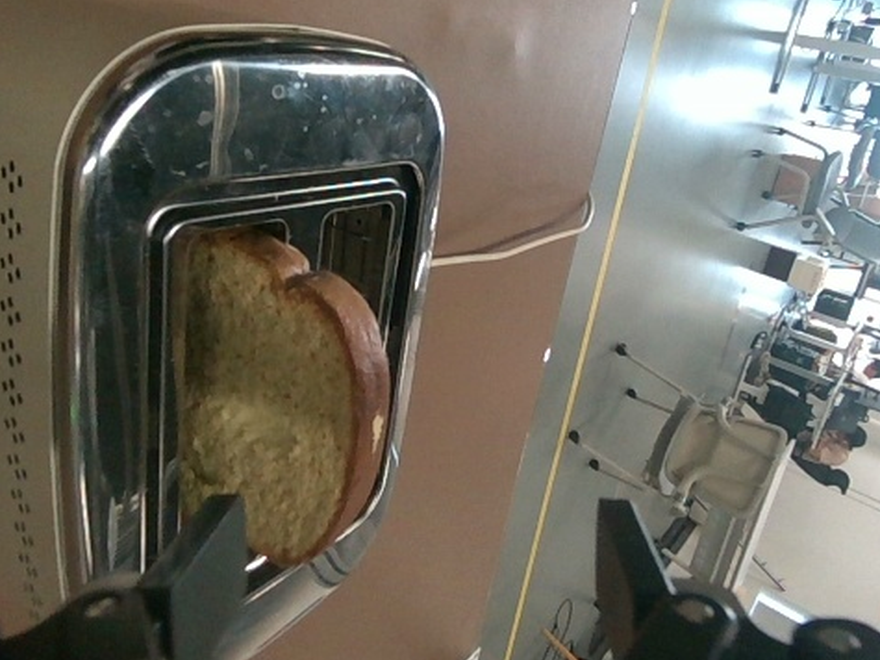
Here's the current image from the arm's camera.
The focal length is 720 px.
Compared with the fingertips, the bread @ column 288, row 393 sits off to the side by 4.6 cm left.
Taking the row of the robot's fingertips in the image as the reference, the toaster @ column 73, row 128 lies above it.
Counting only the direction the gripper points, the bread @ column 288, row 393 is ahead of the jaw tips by 6.0 cm.
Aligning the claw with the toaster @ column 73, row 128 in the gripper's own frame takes 9.1 cm left and 9.1 cm up.
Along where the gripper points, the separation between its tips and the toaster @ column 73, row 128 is 2.9 cm.
